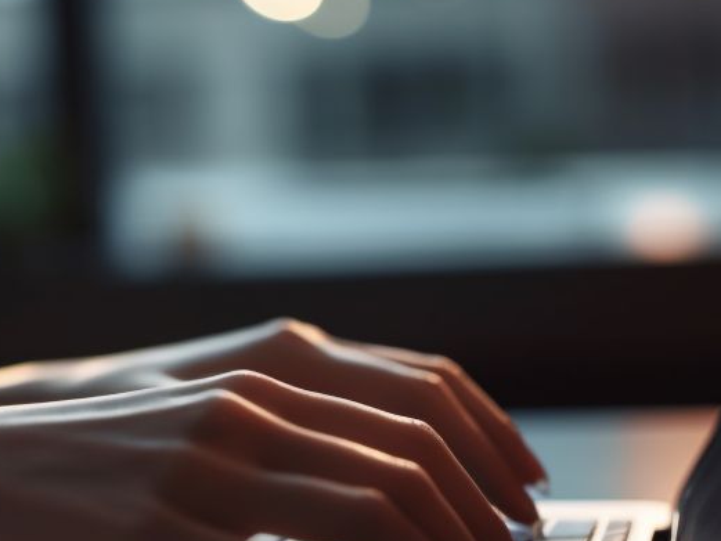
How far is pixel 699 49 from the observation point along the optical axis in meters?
2.10

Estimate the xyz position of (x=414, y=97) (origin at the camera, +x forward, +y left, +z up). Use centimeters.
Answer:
(218, -7, 24)

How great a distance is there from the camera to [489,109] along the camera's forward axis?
217 centimetres

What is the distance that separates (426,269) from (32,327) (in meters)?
0.52

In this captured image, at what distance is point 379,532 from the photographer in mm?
490

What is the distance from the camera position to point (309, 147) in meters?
2.22

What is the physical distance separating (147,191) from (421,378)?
1.49m

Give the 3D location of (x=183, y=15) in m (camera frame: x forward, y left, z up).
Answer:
(2.16, 0.25, 0.36)

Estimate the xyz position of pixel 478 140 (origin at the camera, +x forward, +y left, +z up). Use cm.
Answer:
(216, -16, 18)

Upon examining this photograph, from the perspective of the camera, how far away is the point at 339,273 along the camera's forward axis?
1935mm

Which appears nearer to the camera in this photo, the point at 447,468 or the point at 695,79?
the point at 447,468

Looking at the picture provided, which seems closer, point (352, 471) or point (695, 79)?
point (352, 471)

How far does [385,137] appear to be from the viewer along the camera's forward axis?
219cm

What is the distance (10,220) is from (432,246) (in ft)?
1.87

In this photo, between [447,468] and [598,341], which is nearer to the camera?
[447,468]

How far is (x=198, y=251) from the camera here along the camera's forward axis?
202 cm

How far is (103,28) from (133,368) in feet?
4.47

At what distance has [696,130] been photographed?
2111 millimetres

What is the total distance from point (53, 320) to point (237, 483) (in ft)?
4.98

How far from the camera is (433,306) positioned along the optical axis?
75.7 inches

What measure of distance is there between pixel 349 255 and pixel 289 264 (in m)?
0.08
